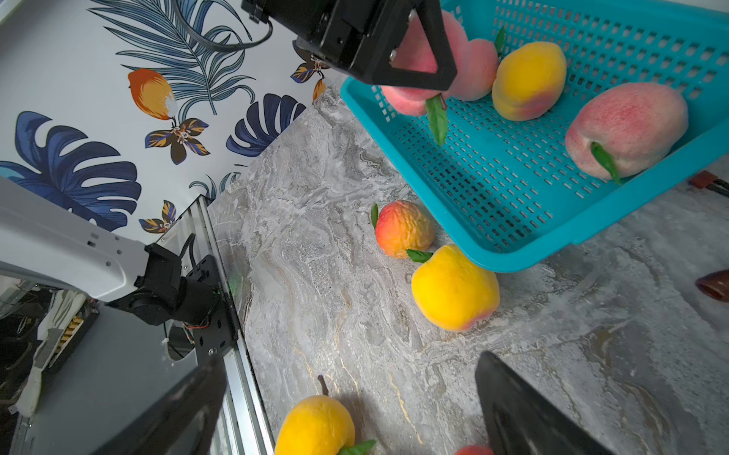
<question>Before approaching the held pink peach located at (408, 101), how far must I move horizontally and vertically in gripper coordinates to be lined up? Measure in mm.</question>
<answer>To line the gripper up with the held pink peach located at (408, 101) in its own frame, it should move 46 mm to the right and 77 mm up.</answer>
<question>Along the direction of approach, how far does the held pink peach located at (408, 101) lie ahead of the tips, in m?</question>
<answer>In the gripper's forward direction, the gap from the tips to the held pink peach located at (408, 101) measures 0.178 m.</answer>
